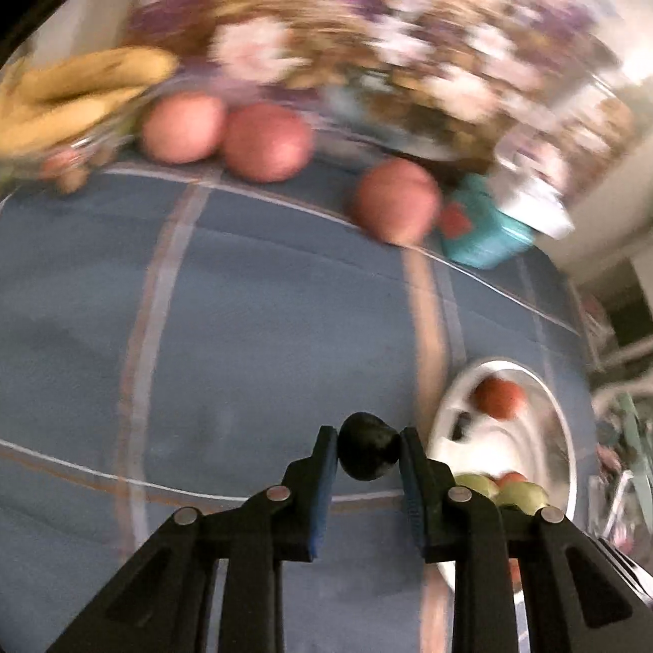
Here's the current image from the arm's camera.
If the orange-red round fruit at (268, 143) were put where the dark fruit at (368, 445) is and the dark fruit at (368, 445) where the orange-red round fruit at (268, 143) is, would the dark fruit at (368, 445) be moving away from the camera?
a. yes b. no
a
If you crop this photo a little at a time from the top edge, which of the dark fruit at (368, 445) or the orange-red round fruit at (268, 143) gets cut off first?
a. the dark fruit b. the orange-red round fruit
b
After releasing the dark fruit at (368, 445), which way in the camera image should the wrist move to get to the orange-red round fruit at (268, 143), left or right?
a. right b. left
b
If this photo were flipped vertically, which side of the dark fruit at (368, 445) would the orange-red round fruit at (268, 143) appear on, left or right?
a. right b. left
b
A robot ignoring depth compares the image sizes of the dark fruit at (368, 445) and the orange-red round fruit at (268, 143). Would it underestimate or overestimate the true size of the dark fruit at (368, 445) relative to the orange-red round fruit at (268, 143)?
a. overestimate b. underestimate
a
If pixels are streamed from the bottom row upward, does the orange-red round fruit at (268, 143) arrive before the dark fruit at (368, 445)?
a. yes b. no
b
